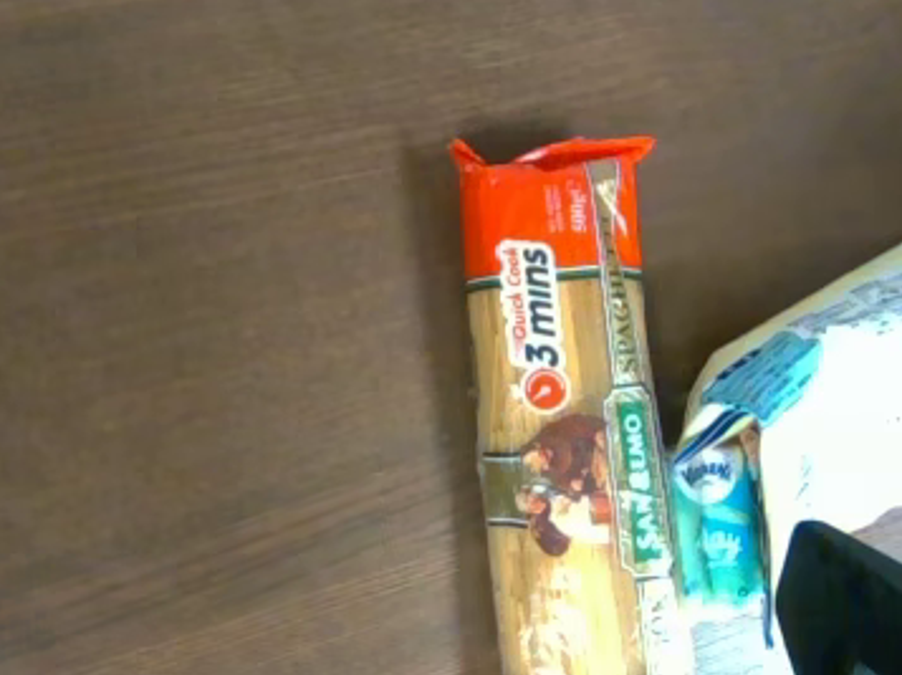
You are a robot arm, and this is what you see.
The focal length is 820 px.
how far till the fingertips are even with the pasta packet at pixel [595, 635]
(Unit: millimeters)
173

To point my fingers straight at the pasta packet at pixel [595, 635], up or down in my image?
down

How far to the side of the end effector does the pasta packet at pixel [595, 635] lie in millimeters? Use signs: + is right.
+90

